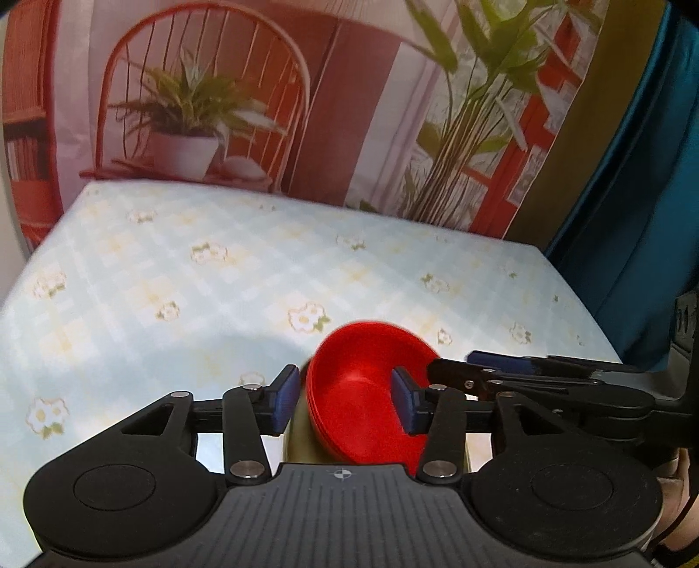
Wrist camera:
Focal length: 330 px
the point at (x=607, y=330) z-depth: 21 in
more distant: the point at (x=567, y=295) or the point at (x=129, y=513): the point at (x=567, y=295)
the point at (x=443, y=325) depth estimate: 16 in
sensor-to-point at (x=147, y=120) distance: 18 in
